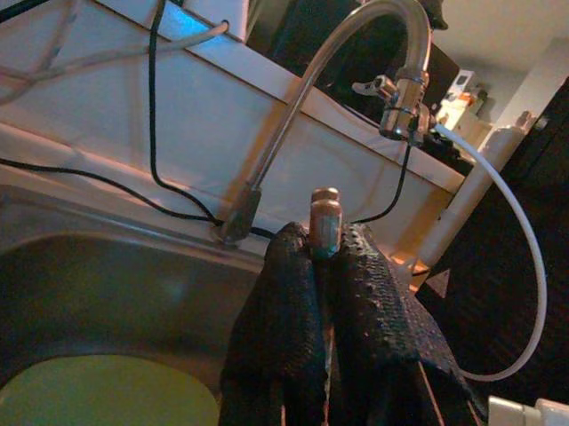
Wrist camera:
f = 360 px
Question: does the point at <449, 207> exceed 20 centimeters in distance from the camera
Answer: Yes.

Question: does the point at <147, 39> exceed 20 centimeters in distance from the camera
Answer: Yes.

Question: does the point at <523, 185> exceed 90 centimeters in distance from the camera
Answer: No.

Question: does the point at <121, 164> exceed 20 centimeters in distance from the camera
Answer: Yes.

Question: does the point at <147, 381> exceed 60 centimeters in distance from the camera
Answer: No.

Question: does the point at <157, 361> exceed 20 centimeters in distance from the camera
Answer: Yes.

